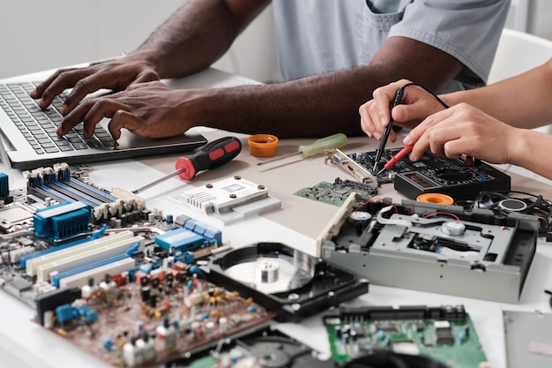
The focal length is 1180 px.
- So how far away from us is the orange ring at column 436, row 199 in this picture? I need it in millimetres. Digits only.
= 1201
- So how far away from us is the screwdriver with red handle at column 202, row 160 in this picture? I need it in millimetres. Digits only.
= 1295
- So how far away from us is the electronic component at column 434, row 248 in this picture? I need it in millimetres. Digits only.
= 1095
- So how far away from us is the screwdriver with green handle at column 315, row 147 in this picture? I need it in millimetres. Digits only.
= 1367
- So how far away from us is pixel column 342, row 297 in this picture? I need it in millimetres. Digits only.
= 1038
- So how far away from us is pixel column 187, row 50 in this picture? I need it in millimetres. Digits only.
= 1666
